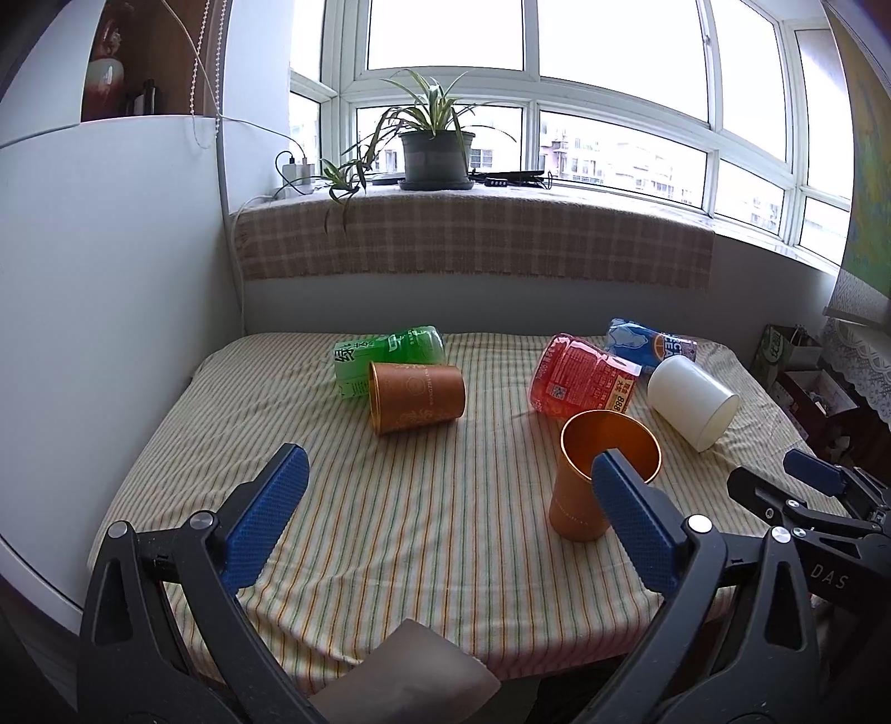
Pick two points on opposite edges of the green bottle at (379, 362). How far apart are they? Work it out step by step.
Real size ≈ 11.6 cm
Endpoints: (335, 372), (444, 350)
Apparent size = √((444 − 335)² + (372 − 350)²) = 111 px
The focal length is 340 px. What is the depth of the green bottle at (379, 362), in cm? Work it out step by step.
Distance from the camera = focal length × real size / apparent size = 340 × 11.6 / 111 = 35.5 cm
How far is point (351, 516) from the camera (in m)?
0.242
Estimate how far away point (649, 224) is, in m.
0.502
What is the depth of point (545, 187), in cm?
80.7
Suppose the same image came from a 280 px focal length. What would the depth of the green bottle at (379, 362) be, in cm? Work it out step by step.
Distance from the camera = focal length × real size / apparent size = 280 × 11.6 / 111 = 29.3 cm
